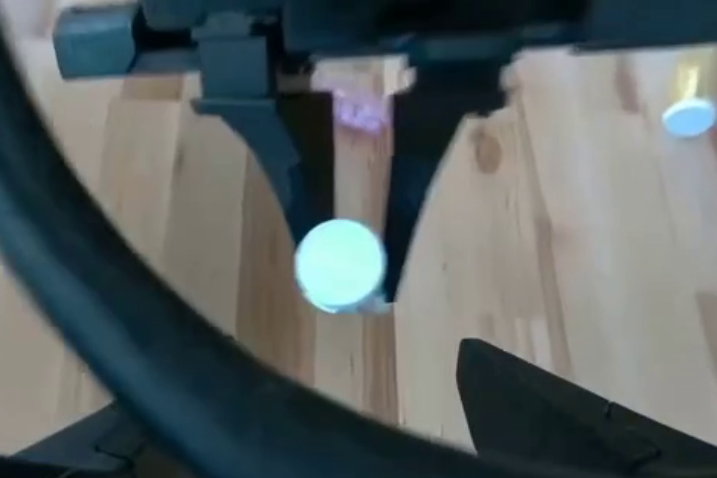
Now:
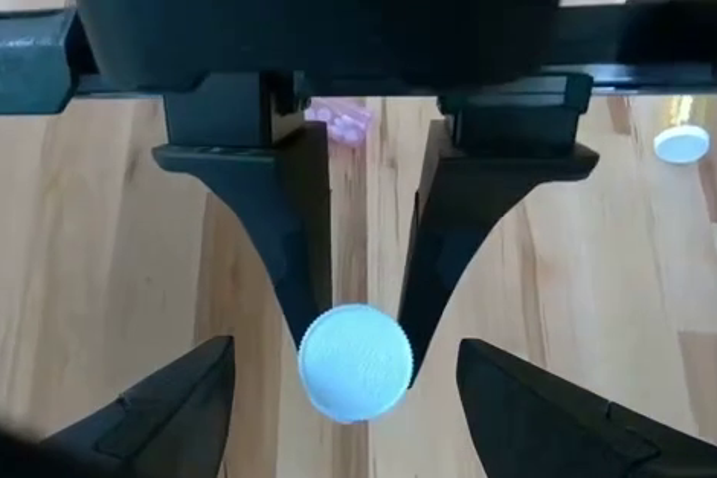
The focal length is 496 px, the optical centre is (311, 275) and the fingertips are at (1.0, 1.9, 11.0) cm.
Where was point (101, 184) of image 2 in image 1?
[154, 176]
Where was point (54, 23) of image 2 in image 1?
[125, 12]
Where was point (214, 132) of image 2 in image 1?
[235, 84]
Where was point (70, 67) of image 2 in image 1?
[135, 40]
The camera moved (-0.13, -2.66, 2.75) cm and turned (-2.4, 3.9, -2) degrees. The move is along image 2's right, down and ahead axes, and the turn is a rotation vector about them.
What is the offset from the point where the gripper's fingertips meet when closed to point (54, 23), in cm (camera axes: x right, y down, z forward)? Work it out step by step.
Match in image 1: (125, 12)
Lens distortion: small
Without the rotation = (125, 12) rotated by (2.4, -3.9, 2) degrees = (91, -31)
Disparity in y = -31 − 23 = -54 px
Pixels from centre = -31 − 275 = -306 px
Depth = (focal length × move down − pixels from centre × move ahead) ÷ disparity = (496 × (-2.66) − (-306) × 2.75) ÷ (-54) = (-1319.36 − (-841.5)) ÷ (-54) = -477.86 ÷ (-54) = 8.8 cm
Right of the camera ≈ -4.7 cm
Down from the camera ≈ -4.6 cm
From the fingertips = (right, down, depth) − fingertips = (-4.7, -4.6, 8.8) − (1.0, 1.9, 11.0) = (-5.7, -6.5, -2.2) cm
Between the fingers? no
